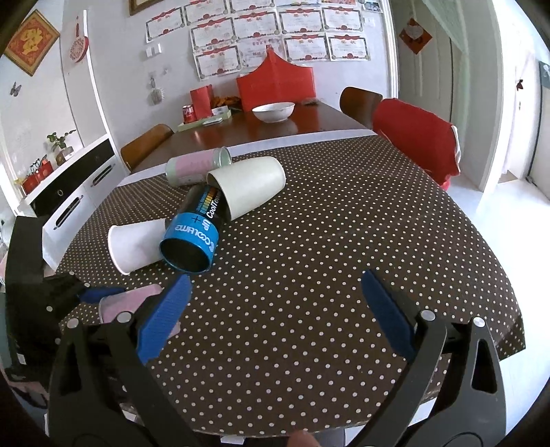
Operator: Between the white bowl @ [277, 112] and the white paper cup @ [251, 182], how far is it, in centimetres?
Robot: Approx. 54.4 cm.
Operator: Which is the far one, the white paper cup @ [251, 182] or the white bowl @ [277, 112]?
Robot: The white bowl.
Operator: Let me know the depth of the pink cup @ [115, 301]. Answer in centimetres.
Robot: Approx. 16.5 cm.
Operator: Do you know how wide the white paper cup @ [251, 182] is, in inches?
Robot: Approx. 2.8 in.
